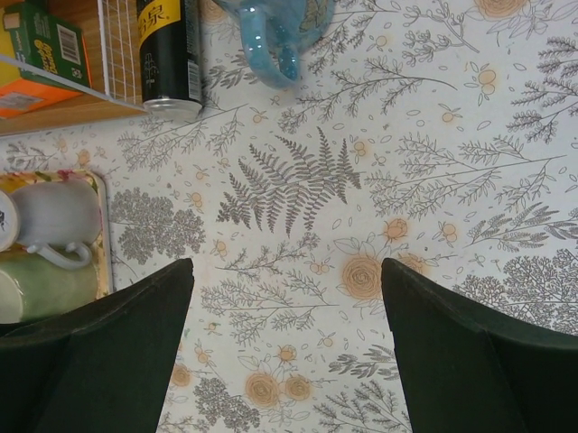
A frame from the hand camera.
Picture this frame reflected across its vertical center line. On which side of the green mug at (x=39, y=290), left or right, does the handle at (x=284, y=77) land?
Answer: Left
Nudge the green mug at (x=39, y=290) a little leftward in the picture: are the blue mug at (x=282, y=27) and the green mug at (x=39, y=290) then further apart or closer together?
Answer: Further apart
